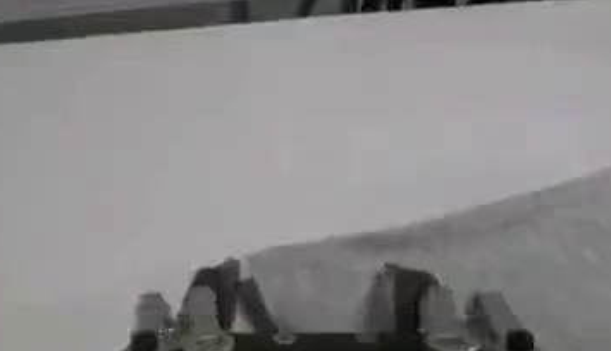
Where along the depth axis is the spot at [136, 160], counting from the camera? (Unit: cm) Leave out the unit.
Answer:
30.0
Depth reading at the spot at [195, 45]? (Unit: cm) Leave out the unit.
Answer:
43.1
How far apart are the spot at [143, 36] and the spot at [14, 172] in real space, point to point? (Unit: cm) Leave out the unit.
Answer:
18.9
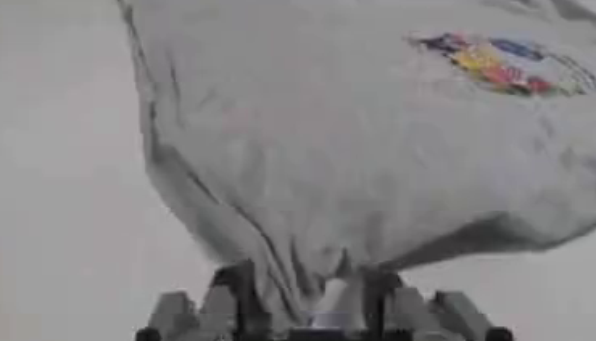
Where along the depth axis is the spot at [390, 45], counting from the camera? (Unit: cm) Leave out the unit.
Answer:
50.9
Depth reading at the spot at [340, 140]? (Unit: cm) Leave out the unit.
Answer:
34.0
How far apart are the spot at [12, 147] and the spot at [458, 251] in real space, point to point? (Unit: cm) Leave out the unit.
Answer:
25.4
